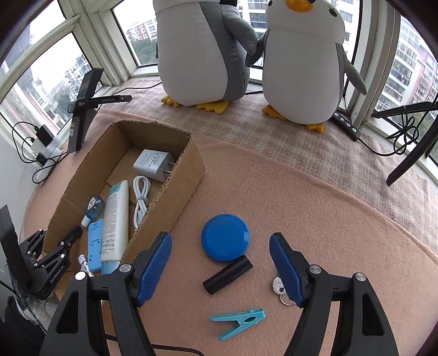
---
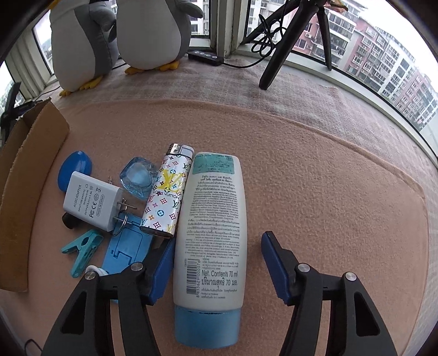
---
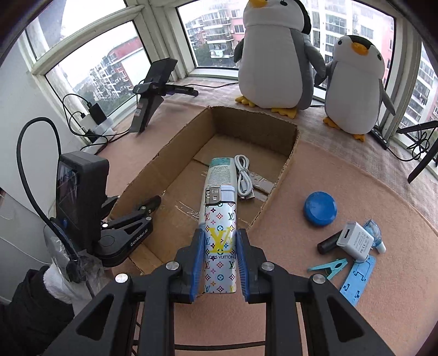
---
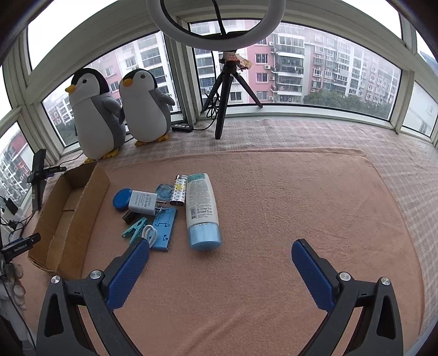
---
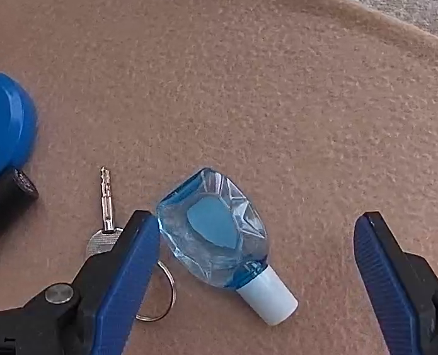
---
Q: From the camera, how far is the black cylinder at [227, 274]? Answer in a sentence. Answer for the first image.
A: The distance from the camera to the black cylinder at [227, 274] is 0.149 meters.
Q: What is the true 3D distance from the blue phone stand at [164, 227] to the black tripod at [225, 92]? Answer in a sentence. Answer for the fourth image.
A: The estimated distance from the black tripod at [225, 92] to the blue phone stand at [164, 227] is 0.320 meters.
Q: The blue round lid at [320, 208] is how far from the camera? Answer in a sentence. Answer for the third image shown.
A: Measured from the camera, the blue round lid at [320, 208] is 0.197 meters away.
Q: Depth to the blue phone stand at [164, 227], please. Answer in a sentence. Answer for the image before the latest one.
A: As far as I can tell, the blue phone stand at [164, 227] is 0.254 meters from the camera.
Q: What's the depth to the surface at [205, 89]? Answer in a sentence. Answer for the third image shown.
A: Along the camera's viewing axis, the surface at [205, 89] is 0.458 meters out.
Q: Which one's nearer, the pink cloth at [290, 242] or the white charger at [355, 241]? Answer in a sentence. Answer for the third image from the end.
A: Of the pink cloth at [290, 242] and the white charger at [355, 241], the shallower in depth is the white charger.
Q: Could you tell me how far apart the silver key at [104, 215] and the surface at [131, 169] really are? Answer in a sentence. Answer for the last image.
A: The 3D distance between the silver key at [104, 215] and the surface at [131, 169] comes to 0.020 meters.
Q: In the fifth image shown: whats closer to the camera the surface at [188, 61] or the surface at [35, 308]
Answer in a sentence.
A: Of the surface at [188, 61] and the surface at [35, 308], the one in front from the camera's view is the surface at [35, 308].
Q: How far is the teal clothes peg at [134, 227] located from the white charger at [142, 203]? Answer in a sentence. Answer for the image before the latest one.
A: The direct distance between the teal clothes peg at [134, 227] and the white charger at [142, 203] works out to 0.044 meters.
